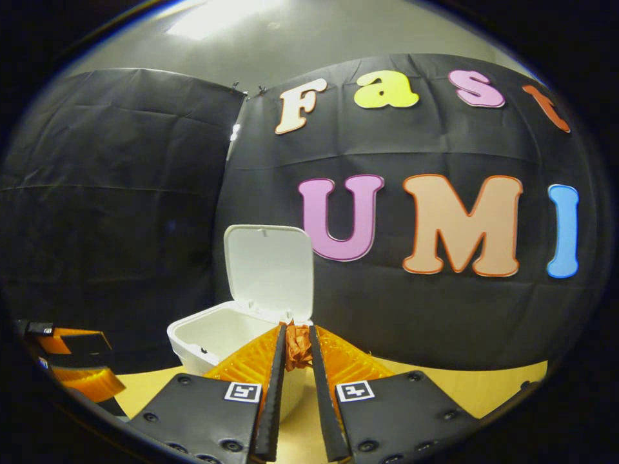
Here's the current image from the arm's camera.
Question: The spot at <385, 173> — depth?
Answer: 0.580 meters

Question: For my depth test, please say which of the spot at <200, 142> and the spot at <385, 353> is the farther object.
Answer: the spot at <200, 142>

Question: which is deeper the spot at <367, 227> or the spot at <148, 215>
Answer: the spot at <148, 215>

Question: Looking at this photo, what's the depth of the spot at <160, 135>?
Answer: 0.736 meters

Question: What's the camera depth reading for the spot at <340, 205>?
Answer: 0.661 meters

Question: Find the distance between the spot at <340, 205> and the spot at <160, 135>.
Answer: 0.924 meters

